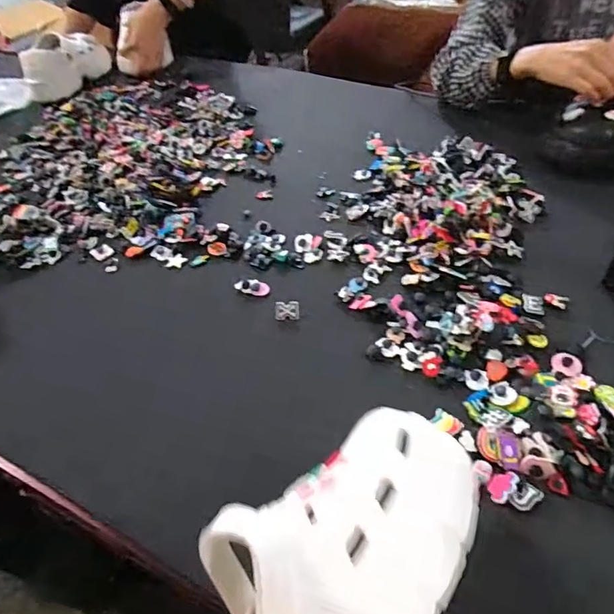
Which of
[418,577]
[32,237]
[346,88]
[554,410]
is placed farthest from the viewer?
[346,88]

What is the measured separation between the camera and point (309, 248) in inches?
26.28

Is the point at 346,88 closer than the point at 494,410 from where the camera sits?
No

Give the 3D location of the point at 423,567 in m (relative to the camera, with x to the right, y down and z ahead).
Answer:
(0.067, 0.150, 0.276)

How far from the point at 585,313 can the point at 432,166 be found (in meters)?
0.33

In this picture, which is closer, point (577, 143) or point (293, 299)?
point (293, 299)

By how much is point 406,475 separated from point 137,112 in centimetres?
96.3

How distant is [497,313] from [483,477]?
18.8cm

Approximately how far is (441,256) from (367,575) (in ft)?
1.42

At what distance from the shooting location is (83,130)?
952 mm

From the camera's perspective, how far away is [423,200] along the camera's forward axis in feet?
2.26

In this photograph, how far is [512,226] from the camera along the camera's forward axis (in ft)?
2.13

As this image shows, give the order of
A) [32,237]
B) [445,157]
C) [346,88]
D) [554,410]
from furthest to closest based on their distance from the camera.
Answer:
1. [346,88]
2. [445,157]
3. [32,237]
4. [554,410]

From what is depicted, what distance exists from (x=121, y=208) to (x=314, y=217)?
0.29 meters

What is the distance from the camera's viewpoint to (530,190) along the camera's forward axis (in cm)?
70.9

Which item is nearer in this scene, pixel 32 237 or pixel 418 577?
pixel 418 577

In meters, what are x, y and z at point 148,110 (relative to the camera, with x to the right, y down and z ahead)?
(-0.329, -0.407, 1.012)

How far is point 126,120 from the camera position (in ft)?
3.20

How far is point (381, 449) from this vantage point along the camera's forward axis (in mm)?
300

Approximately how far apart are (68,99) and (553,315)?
3.456 feet

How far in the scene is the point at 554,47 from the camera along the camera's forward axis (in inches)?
28.68

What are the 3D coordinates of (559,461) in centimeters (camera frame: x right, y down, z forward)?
(21.8, 13.3, 42.0)

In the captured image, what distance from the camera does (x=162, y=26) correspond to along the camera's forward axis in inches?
43.20
